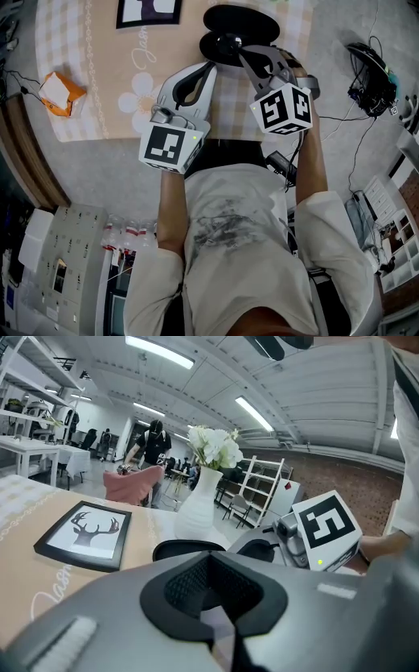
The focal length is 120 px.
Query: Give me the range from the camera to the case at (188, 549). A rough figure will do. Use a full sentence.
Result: The depth of the case at (188, 549) is 26 centimetres.
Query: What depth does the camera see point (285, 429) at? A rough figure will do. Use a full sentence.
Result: The picture puts point (285, 429) at a depth of 273 centimetres.
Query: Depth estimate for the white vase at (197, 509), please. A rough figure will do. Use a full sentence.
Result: In camera coordinates, the white vase at (197, 509) has a depth of 29 centimetres.
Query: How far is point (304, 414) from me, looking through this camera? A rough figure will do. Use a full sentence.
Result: In camera coordinates, point (304, 414) has a depth of 183 centimetres.
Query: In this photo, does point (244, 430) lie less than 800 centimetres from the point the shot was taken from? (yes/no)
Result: yes
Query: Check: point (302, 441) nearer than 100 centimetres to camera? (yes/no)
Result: no
